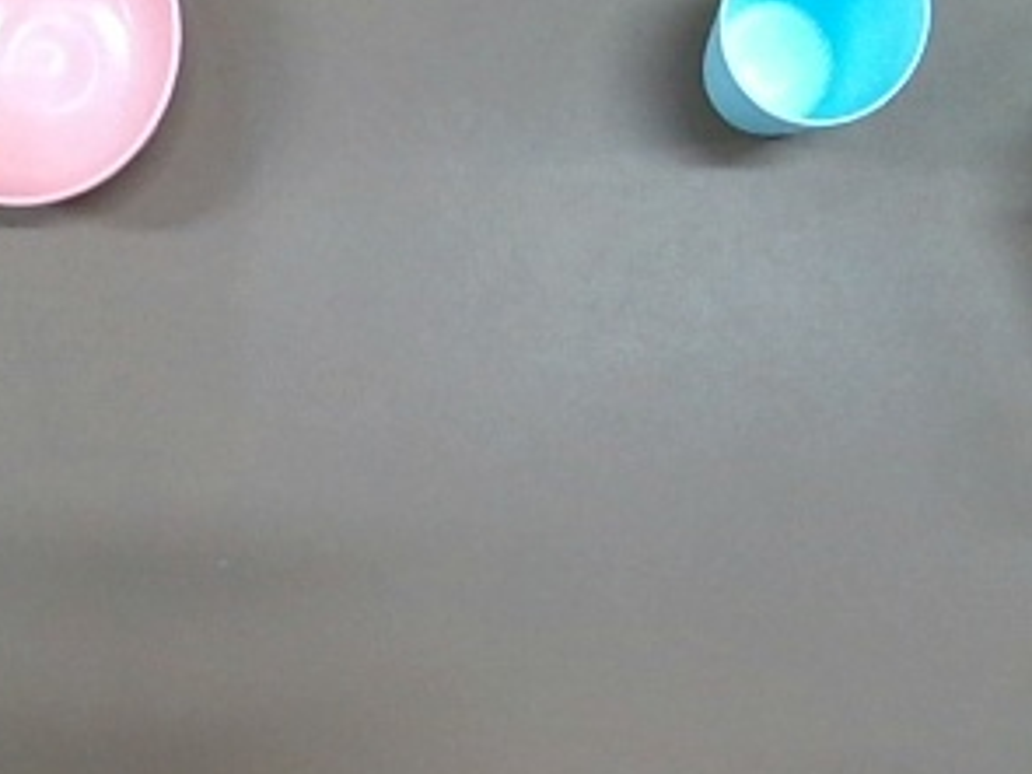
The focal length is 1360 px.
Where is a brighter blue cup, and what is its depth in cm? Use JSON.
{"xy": [823, 5], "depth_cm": 55.5}
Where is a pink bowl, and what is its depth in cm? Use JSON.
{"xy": [15, 22], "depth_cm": 57.3}
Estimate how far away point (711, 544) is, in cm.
60.3
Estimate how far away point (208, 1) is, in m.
0.57
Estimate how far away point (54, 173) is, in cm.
57.3
